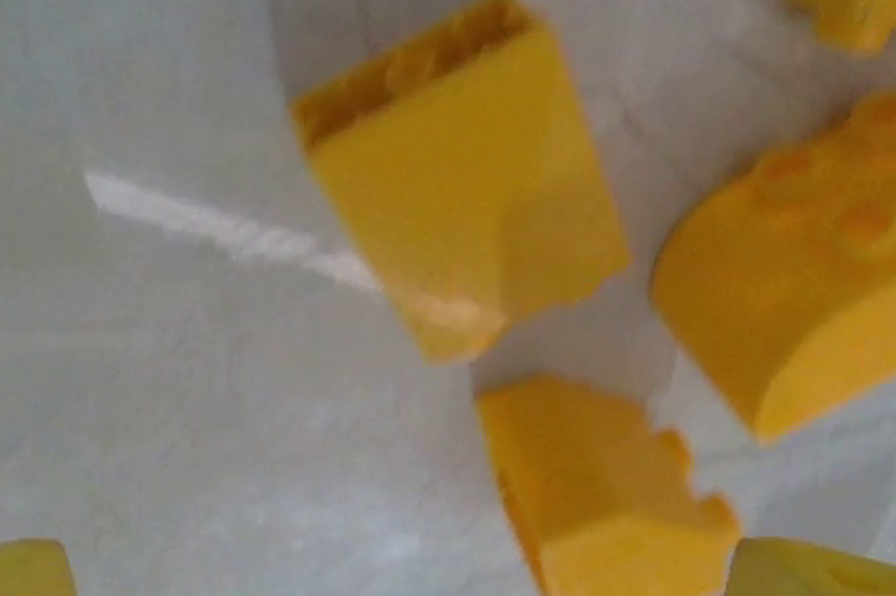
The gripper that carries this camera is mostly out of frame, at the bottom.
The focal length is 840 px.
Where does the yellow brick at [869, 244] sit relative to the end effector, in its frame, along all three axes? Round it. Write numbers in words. Right: six centimetres, up: three centimetres, forward: three centimetres.
